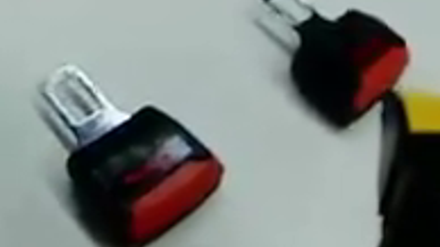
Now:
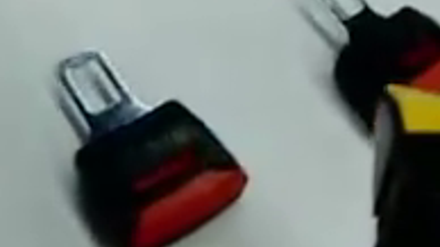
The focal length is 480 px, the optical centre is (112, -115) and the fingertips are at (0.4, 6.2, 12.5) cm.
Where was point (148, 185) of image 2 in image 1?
[136, 179]
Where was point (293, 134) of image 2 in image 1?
[260, 132]
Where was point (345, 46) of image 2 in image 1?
[298, 49]
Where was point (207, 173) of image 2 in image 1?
[188, 165]
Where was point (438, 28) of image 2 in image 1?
[382, 26]
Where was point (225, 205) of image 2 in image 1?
[207, 194]
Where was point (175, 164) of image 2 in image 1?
[159, 159]
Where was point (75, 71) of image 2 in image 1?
[57, 88]
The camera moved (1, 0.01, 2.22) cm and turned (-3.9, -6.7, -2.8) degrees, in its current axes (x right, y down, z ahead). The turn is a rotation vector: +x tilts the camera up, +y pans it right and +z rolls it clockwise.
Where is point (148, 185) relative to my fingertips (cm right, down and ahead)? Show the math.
In image 1: (136, 179)
Lens distortion: large, but it has little effect on this depth
With the camera's turn undone = (136, 179) rotated by (3.9, 6.7, 2.8) degrees = (178, 141)
Shift in y = 141 - 185 = -44 px
Pixels from centre = 141 - (-115) = 256 px
Depth = (focal length * move down - pixels from centre * move ahead) / shift = (480 * 0.01 - 256 * 2.22) / (-44) = (4.8 - 568.32) / (-44) = -563.52 / (-44) = 12.8 cm
Right of the camera: about 1.1 cm
Down from the camera: about 9.3 cm
Offset = (right, down, depth) - fingertips = (1.1, 9.3, 12.8) - (0.4, 6.2, 12.5) = (0.7, 3.1, 0.3) cm
Between the fingers? no
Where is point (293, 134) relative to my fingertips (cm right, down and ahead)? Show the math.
In image 1: (260, 132)
Lens distortion: too large to triangulate
Estimated depth: about 17.1 cm
Right of the camera: about 7.6 cm
Down from the camera: about 10.4 cm
Offset = (right, down, depth) - fingertips = (7.6, 10.4, 17.1) - (0.4, 6.2, 12.5) = (7.2, 4.2, 4.6) cm
Between the fingers? no
